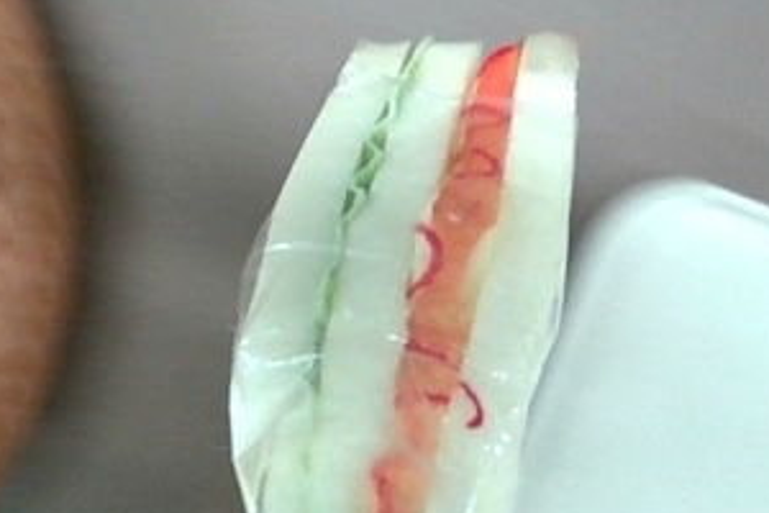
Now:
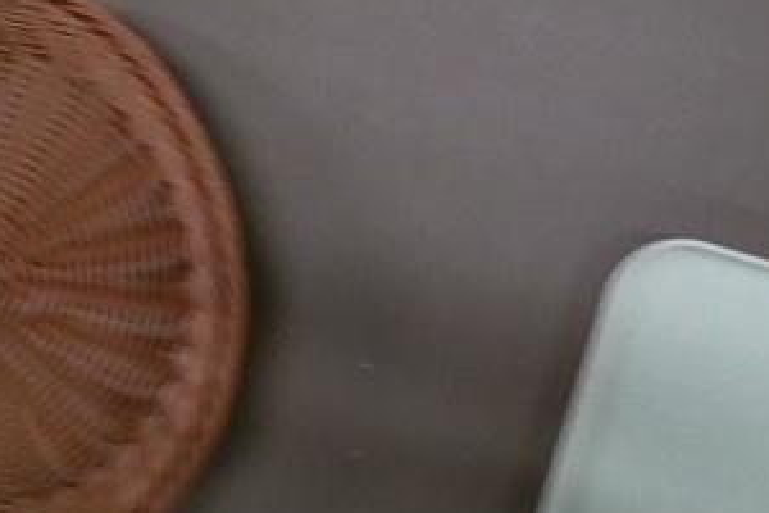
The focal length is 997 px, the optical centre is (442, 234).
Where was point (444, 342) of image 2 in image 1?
hidden
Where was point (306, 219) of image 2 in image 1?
[170, 117]
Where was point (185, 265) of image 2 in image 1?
out of view
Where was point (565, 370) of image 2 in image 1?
hidden
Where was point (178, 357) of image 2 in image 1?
out of view
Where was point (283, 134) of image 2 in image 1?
out of view
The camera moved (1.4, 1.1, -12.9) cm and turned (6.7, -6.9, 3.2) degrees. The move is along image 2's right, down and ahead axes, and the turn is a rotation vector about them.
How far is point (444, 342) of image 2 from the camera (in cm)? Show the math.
Same point in image 1: hidden, so can't triangulate
Estimated depth ≈ 46.1 cm
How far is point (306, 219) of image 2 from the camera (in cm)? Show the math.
Same point in image 1: (170, 117)
Lens distortion: small
Without the rotation = (170, 117) rotated by (-6.7, 6.9, -3.2) degrees = (294, 247)
Parallax in y = 247 - 219 = 28 px
Pixels from centre = 247 - 234 = 13 px
Depth = (focal length * move down - pixels from centre * move ahead) / parallax = (997 * 1.1 - 13 * (-12.9)) / 28 = (1096.7 - (-167.7)) / 28 = 1264.4 / 28 = 45.2 cm
